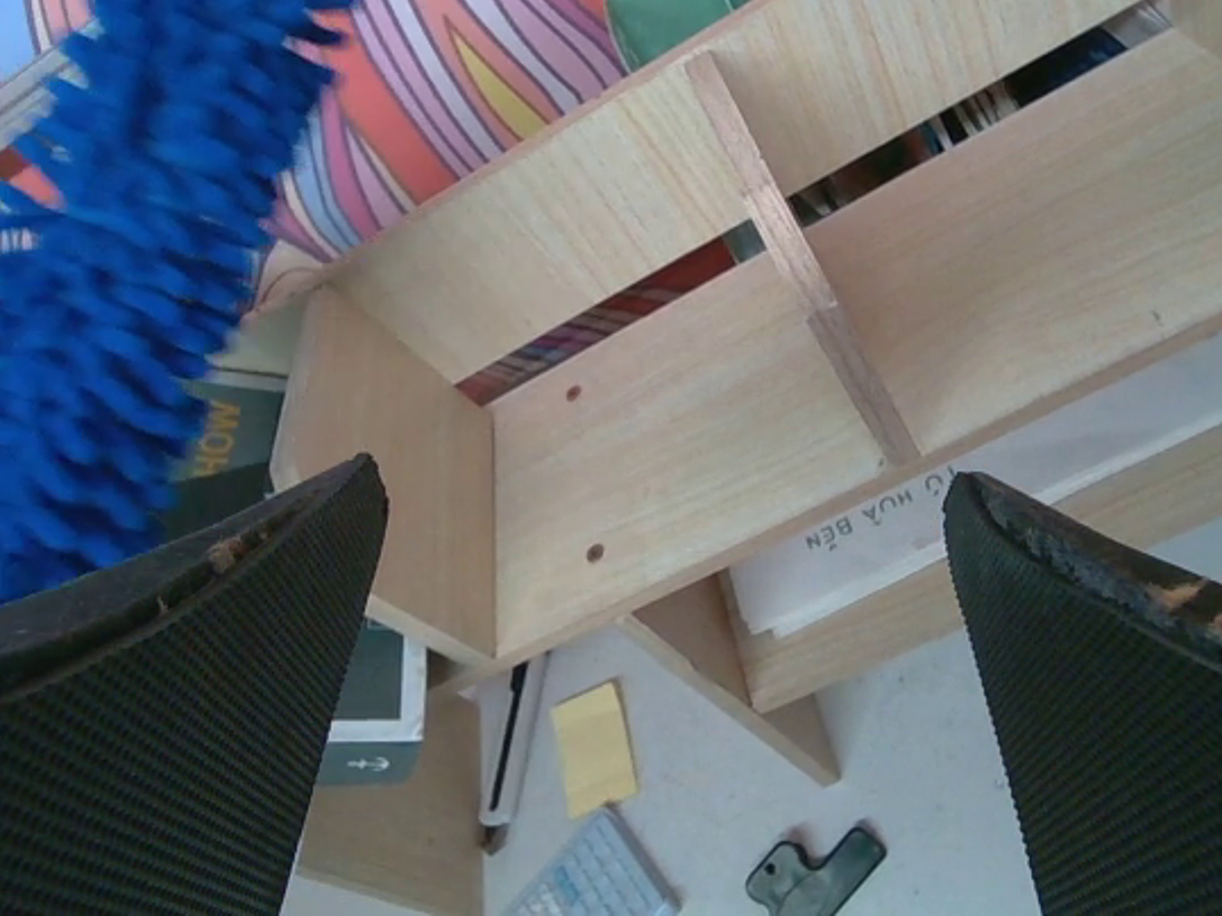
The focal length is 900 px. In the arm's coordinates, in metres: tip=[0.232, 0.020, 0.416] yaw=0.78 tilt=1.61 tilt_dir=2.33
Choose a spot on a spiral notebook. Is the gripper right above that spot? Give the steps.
Spiral notebook: pixel (869, 547)
Spot straight below the gripper: (941, 780)
Gap right in the picture: about -0.039 m
Gap up in the picture: about 0.148 m
Picture right, in the arm's axes = (cos(yaw), sin(yaw)) = (cos(0.78), sin(0.78)) = (0.711, 0.703)
Picture up, in the arm's axes = (-sin(yaw), cos(yaw)) = (-0.703, 0.711)
Move = gap right * picture right + gap up * picture up = -0.039 * (0.711, 0.703) + 0.148 * (-0.703, 0.711) = (-0.132, 0.078) m
New position = tip + move = (0.232, 0.020) + (-0.132, 0.078) = (0.100, 0.098) m
Length of the move = sqrt((-0.132)^2 + 0.078^2) = 0.153 m
Lined up (within 0.02 m)? 0.153 >= 0.02, so no
